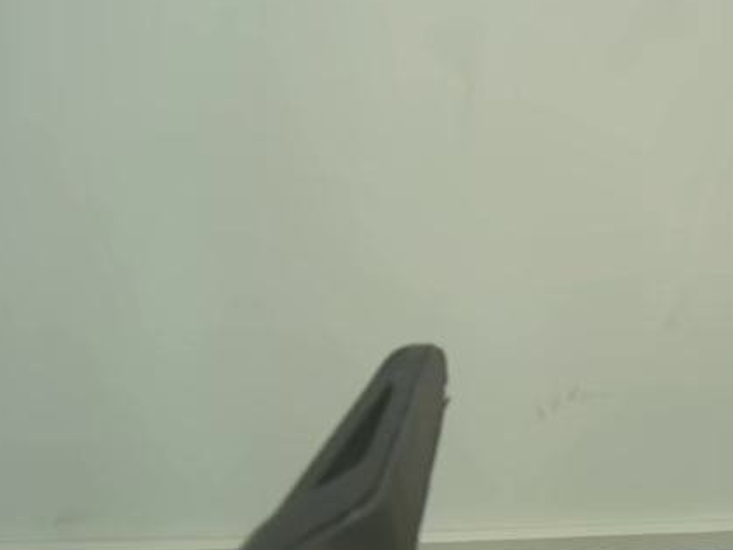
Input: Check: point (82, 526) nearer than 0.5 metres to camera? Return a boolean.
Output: false
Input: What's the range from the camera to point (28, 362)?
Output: about 0.852 metres
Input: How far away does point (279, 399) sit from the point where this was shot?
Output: about 0.787 metres
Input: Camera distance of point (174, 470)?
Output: about 0.847 metres
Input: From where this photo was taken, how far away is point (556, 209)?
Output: about 0.651 metres
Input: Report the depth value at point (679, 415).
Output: about 0.671 metres
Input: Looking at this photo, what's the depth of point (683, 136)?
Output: about 0.600 metres
